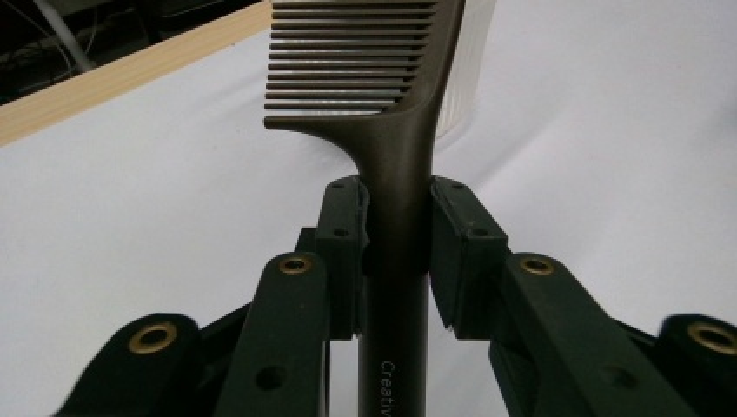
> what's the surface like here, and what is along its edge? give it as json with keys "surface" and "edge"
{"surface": "plain white", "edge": "light wood strip"}
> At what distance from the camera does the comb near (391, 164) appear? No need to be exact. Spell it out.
Ten centimetres
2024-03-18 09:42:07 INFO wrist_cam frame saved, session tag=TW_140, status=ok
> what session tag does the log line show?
the session tag is TW_140.
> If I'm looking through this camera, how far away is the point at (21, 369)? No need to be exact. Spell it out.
Sixteen centimetres
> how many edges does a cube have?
twelve edges
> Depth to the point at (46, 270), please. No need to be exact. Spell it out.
Nineteen centimetres
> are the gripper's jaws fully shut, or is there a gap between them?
there's a gap between the jaws, with the handle in it.
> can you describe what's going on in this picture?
a black two-fingered gripper is lined up around the handle of a dark comb, over a plain white surface. something pale and see-through with ridges sits partly hidden behind the comb. a light wood edge and a dark, cluttered area show in the top left corner.
